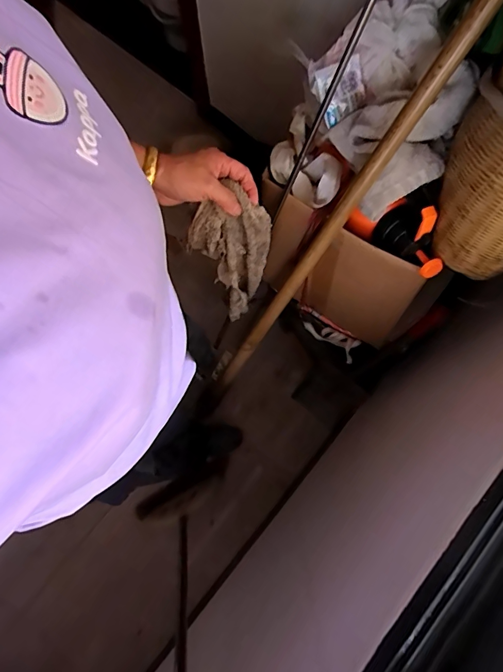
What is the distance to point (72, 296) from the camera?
0.740 ft

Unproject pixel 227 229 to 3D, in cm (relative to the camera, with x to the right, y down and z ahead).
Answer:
(-3.2, -13.8, 52.4)

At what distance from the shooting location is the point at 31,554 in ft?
5.326

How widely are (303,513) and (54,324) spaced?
1.001m

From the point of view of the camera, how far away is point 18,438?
18.8 centimetres

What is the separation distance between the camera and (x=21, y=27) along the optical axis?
0.229 meters

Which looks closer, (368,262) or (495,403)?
(368,262)

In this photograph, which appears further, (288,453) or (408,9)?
(288,453)

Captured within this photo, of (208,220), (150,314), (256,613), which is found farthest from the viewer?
(256,613)

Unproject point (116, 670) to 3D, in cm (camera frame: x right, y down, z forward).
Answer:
(-46.7, 115.6, 139.1)

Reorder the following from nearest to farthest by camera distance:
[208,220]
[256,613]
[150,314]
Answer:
[150,314], [208,220], [256,613]

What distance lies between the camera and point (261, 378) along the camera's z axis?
1329 millimetres

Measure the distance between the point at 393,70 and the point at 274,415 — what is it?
98.0 centimetres

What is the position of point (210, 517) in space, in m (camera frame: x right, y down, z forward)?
(-0.124, 0.548, 1.214)

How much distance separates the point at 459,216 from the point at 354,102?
9.86 inches

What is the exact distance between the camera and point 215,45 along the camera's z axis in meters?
1.120

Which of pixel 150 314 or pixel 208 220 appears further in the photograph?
pixel 208 220

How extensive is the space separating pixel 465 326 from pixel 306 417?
1.939ft

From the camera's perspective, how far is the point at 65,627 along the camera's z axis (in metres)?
1.454

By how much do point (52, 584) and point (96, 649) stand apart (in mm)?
298

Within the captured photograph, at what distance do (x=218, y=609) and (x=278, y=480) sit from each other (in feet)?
1.410

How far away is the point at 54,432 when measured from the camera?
0.202 metres

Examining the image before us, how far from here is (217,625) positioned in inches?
35.26
